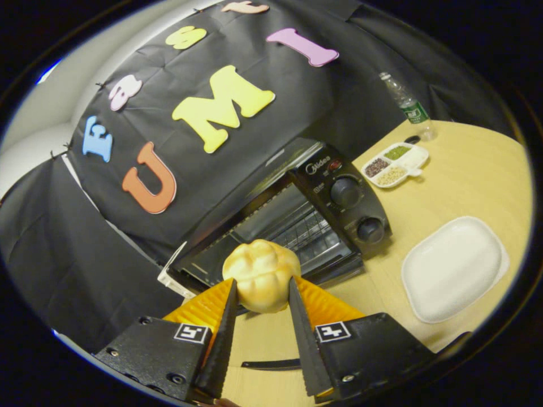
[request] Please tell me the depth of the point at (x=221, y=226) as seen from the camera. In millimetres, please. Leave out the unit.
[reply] 221
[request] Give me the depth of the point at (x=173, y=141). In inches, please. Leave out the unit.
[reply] 25.3
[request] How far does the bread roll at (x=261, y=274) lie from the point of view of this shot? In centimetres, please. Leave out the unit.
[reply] 13.2
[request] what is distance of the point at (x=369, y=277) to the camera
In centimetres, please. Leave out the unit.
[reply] 23.0
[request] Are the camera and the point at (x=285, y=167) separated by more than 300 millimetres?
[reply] no
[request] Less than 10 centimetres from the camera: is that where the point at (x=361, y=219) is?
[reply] no
